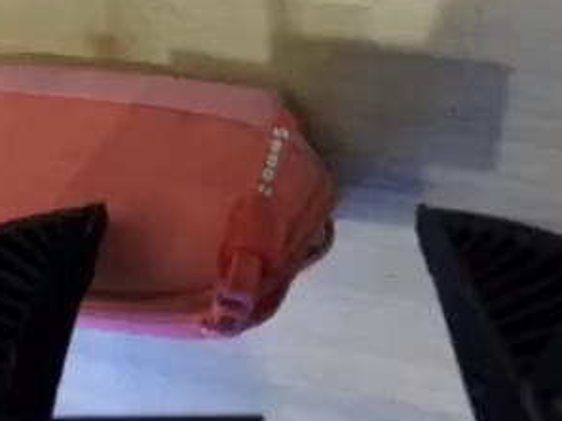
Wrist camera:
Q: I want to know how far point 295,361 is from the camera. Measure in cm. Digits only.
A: 31.7
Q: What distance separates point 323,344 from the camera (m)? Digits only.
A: 0.308
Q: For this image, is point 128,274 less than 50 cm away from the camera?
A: yes
